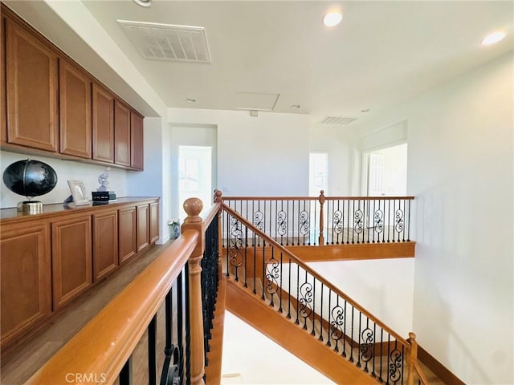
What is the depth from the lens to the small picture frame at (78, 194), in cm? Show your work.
Opposite edges: (76, 180), (82, 205)
True size across the view ≈ 30.4 cm
Size in the image = √((82 − 76)² + (205 − 180)²) = 26 px
Focal length ≈ 220 px
Distance from the camera = focal length × true size ÷ size in the image = 220 × 30.4 ÷ 26 = 257.2 cm
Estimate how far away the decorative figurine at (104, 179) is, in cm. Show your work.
Opposite edges: (107, 167), (105, 191)
True size across the view ≈ 33.0 cm
Size in the image = √((107 − 105)² + (191 − 167)²) = 24 px
Distance from the camera = focal length × true size ÷ size in the image = 220 × 33.0 ÷ 24 = 302.5 cm
